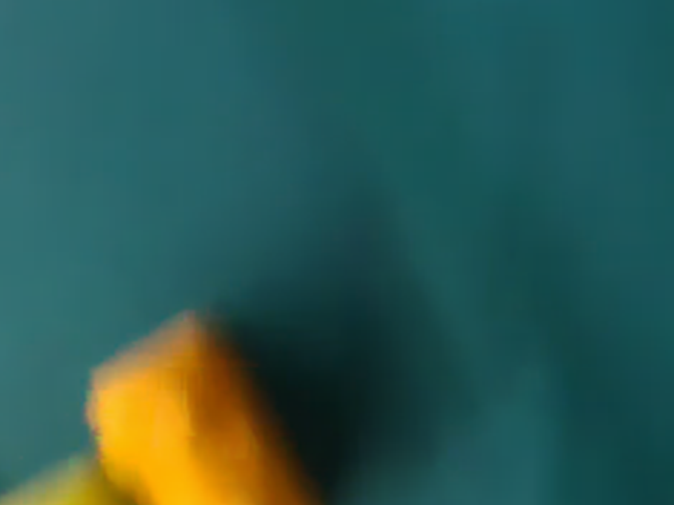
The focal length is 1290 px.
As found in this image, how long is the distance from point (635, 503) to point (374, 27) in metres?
0.152

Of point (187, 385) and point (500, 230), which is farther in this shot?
point (500, 230)

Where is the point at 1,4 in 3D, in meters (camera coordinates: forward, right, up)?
(0.369, -0.093, 0.069)

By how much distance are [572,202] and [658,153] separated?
0.027 m

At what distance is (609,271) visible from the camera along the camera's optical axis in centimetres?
35.8

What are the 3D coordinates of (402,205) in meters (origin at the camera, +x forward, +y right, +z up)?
(0.362, 0.018, 0.013)

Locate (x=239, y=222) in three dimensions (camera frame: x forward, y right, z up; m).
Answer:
(0.365, -0.027, 0.008)

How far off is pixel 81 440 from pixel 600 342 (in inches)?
5.84

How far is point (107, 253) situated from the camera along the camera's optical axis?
367 mm

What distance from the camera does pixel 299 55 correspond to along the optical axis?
36.4 cm

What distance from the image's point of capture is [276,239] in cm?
36.4

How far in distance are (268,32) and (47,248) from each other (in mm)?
86

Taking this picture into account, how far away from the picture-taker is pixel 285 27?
1.194 ft

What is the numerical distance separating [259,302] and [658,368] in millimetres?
113

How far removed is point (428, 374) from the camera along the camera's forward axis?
36.1cm

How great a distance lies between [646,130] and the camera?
14.09 inches

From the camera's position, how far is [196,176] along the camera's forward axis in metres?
0.365

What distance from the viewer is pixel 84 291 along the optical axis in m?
0.367

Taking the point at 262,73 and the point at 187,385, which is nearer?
the point at 187,385

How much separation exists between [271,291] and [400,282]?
3.6 centimetres

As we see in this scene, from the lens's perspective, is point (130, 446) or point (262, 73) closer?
point (130, 446)
